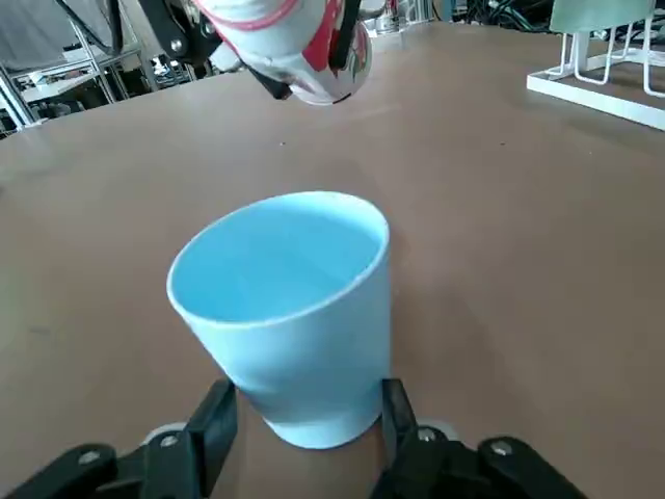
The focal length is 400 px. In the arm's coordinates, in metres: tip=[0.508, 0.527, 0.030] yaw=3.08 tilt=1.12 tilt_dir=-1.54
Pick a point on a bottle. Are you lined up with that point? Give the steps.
Bottle: pixel (296, 47)
Spot straight below the gripper: (325, 429)
Gap right in the picture ≈ 0.012 m, ignoring height (the point only appears left of the landing spot because of the viewpoint)
Gap up in the picture ≈ 0.112 m
Picture right, in the arm's axes = (cos(yaw), sin(yaw)) = (cos(3.08), sin(3.08)) = (-0.998, 0.062)
Picture up, in the arm's axes = (-sin(yaw), cos(yaw)) = (-0.062, -0.998)
Move = gap right · picture right + gap up · picture up = 0.012 · (-0.998, 0.062) + 0.112 · (-0.062, -0.998) = (-0.019, -0.111) m
Goal = tip + move = (0.508, 0.527) + (-0.019, -0.111) = (0.489, 0.416) m
Distance to move = √((-0.019)² + (-0.111)²) = 0.113 m
Lined up (within 0.02 m)? 0.113 ≥ 0.02, so no
